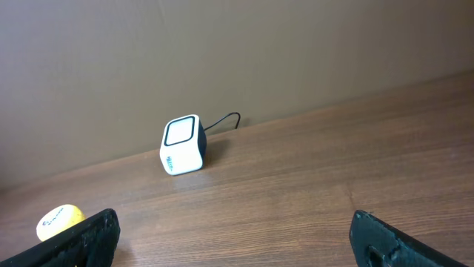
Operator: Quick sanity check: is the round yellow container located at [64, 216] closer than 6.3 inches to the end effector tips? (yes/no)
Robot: no
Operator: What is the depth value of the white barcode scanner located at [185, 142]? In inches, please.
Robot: 20.1 inches
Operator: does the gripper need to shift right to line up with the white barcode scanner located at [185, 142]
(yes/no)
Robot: no
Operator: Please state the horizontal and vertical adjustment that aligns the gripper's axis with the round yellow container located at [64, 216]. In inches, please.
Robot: 9.6 inches to the left, then 7.0 inches down
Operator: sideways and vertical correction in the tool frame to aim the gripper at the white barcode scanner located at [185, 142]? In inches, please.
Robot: 4.2 inches to the left, then 6.2 inches down
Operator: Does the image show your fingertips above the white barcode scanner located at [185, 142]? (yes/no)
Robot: no
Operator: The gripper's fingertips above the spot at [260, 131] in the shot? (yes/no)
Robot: no
